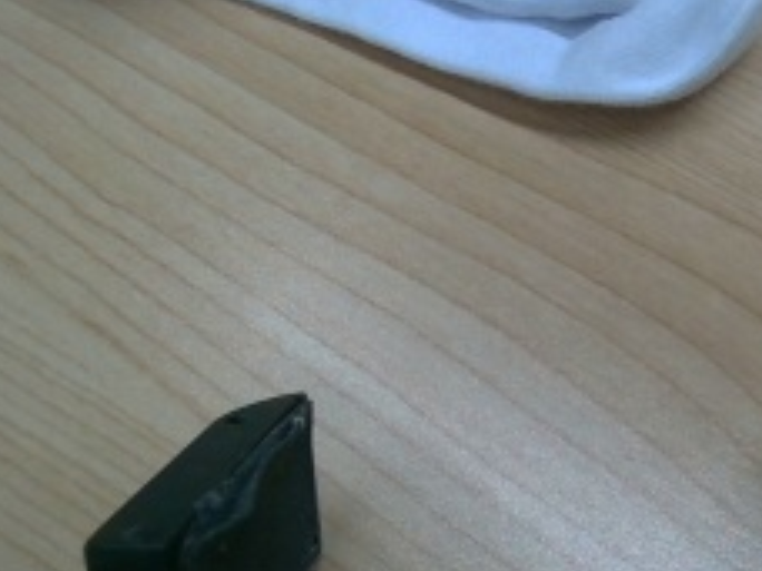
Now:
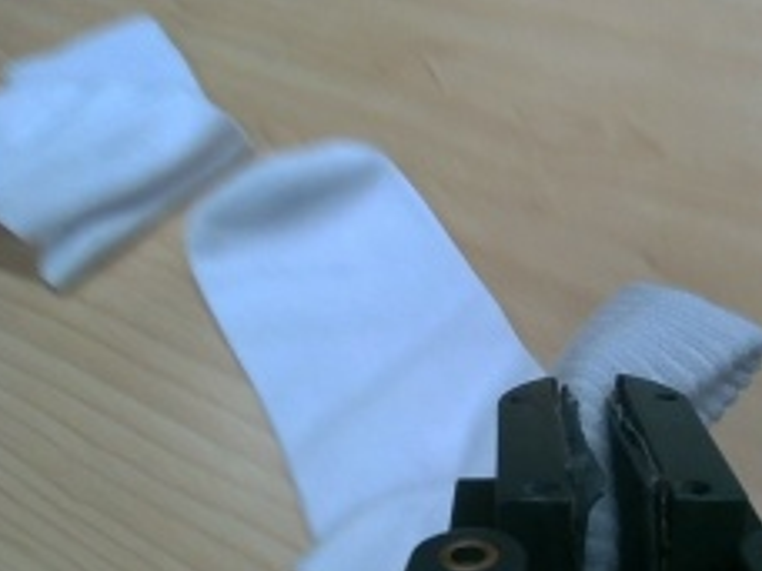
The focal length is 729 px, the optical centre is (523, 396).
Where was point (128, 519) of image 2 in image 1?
[197, 242]
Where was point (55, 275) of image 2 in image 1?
out of view
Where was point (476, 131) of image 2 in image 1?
out of view
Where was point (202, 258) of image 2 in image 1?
out of view
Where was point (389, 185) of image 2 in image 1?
out of view
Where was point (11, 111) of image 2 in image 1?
out of view
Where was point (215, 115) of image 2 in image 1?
out of view
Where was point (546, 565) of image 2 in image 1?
on the gripper
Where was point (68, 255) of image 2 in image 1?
out of view
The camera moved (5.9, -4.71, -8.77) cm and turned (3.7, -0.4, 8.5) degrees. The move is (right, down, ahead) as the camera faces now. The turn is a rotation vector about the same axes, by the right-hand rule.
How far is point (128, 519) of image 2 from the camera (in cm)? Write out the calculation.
Same point in image 1: (197, 242)
Lens distortion: small
Corrected for the turn = (197, 242) rotated by (-3.7, 0.4, -8.5) degrees = (191, 339)
Shift in y = 339 − 519 = -180 px
Pixels from centre = 339 − 396 = -57 px
Depth = (focal length × move down − pixels from centre × move ahead) ÷ shift = (729 × (-4.71) − (-57) × (-8.77)) ÷ (-180) = (-3433.59 − 499.89) ÷ (-180) = -3933.48 ÷ (-180) = 21.9 cm
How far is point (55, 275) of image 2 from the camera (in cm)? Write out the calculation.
Same point in image 1: out of view, so can't triangulate
Estimated depth ≈ 26.0 cm
